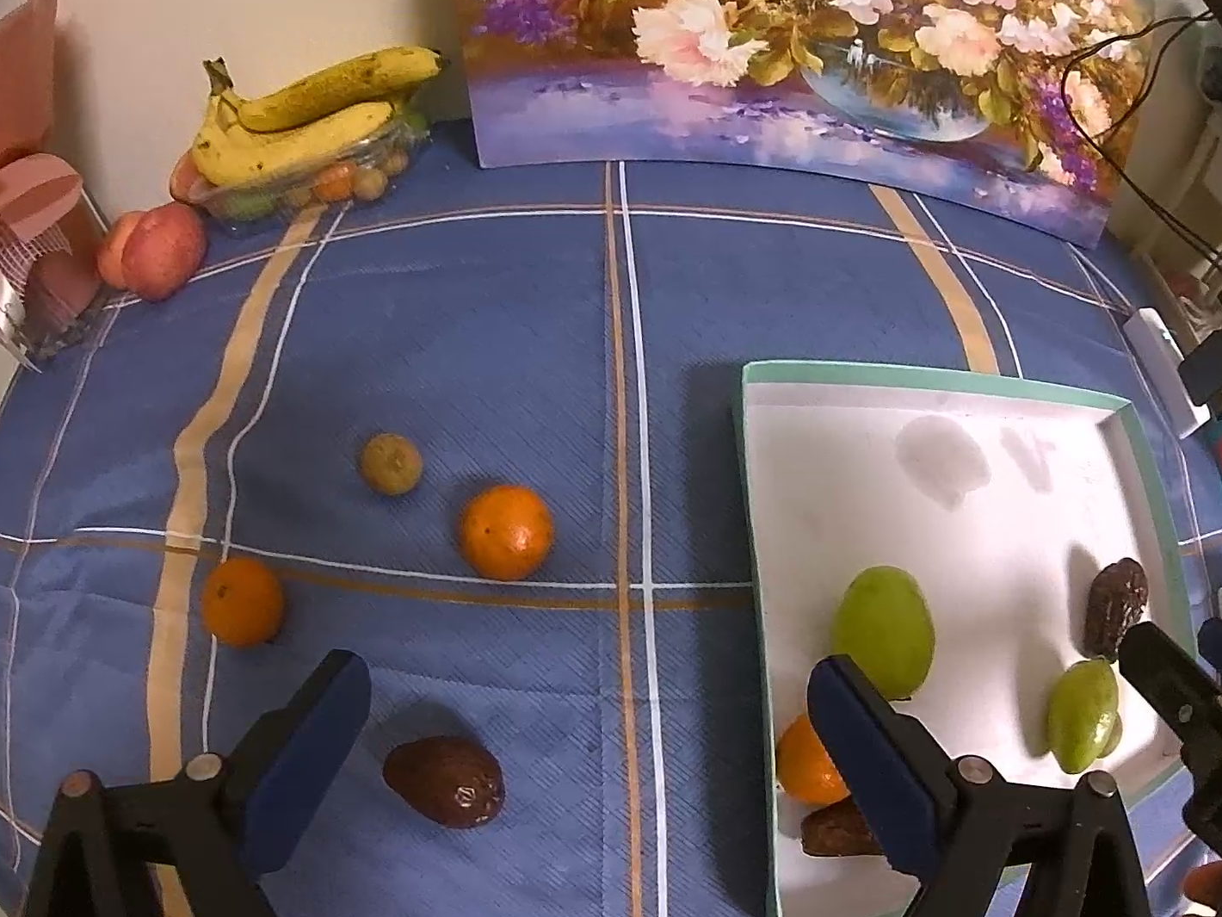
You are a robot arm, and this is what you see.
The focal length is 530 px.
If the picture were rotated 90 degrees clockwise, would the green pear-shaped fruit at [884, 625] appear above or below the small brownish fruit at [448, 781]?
below

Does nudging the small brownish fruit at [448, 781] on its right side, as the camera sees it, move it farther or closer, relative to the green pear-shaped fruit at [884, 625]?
farther

